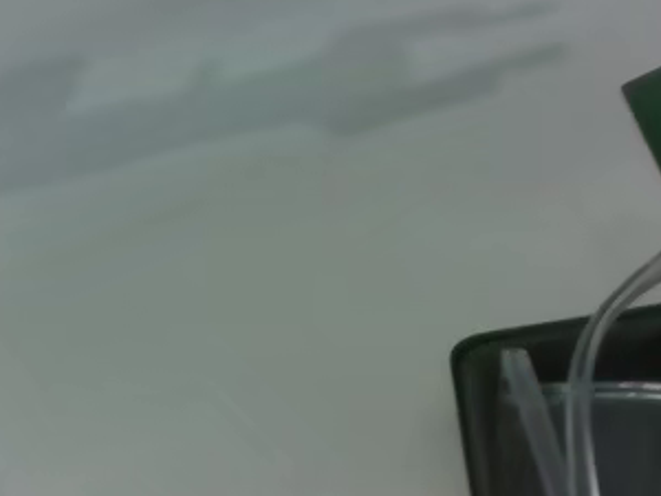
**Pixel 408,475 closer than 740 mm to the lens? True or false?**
true

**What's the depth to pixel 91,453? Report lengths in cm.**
35.2 cm

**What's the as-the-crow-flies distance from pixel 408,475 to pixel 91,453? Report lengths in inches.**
3.5 in

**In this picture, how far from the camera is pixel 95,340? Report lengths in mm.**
401 mm

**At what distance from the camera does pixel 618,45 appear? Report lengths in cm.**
51.4 cm

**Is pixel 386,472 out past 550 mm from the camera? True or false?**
false

